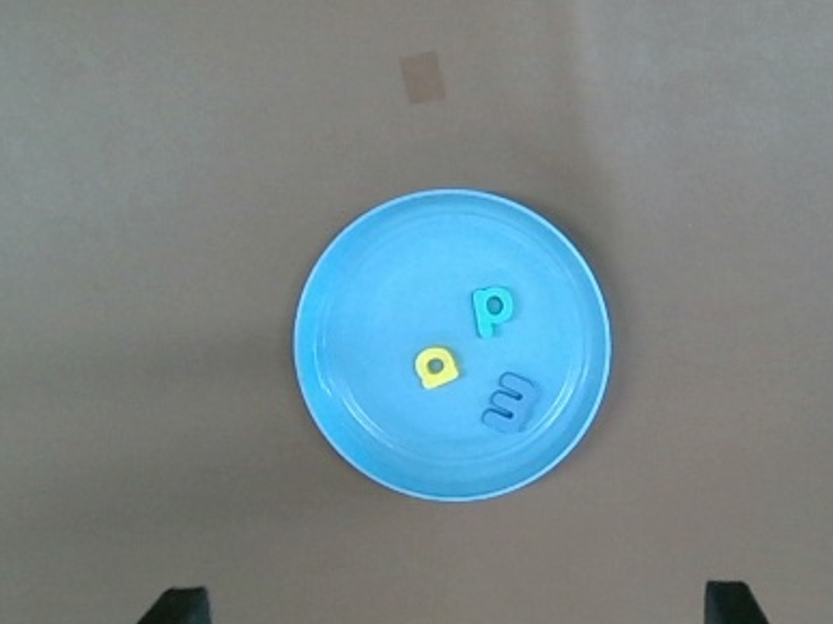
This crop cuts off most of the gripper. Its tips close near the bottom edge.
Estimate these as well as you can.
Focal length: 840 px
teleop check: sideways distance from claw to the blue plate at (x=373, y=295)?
left 81 mm

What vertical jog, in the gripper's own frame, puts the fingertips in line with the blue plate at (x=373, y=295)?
up 22 mm

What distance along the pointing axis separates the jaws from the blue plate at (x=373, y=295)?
374 mm

